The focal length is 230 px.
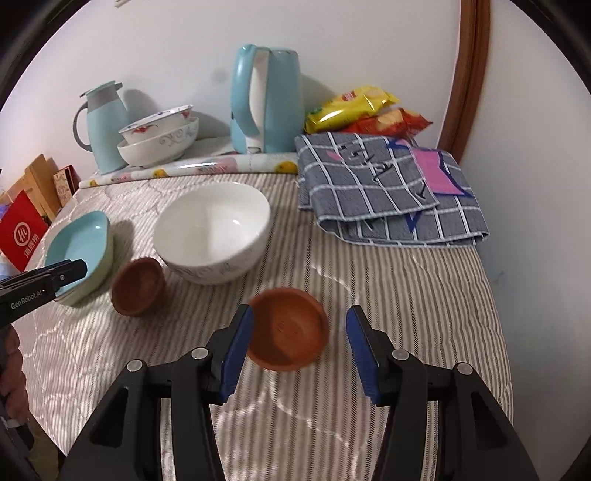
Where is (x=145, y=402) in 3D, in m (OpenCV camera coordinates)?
(-0.051, 0.049, 0.050)

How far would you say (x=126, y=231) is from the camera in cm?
28.1

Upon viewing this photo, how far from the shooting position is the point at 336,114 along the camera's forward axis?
0.360m

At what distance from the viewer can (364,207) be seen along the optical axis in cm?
25.4

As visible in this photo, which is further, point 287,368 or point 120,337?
point 120,337

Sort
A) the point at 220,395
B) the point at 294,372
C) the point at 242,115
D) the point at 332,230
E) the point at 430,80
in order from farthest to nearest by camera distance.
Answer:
1. the point at 430,80
2. the point at 242,115
3. the point at 332,230
4. the point at 294,372
5. the point at 220,395

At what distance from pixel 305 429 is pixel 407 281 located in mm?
184

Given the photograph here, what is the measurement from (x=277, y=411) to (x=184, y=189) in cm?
35.1

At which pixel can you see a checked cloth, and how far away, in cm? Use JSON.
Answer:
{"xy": [384, 189], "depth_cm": 28.0}

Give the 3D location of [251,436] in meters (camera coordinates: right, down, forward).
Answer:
(-0.039, 0.149, 0.138)

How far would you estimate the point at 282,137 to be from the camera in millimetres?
359

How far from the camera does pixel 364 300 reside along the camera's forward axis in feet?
0.724

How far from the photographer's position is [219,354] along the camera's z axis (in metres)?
0.075

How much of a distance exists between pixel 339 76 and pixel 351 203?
35.1 centimetres

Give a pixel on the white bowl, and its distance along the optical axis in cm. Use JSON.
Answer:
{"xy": [212, 231], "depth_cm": 25.3}

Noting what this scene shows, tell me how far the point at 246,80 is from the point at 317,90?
9.26 inches

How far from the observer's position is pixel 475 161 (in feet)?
1.228

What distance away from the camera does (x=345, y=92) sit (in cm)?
41.1

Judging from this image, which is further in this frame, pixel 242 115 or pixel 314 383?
pixel 242 115
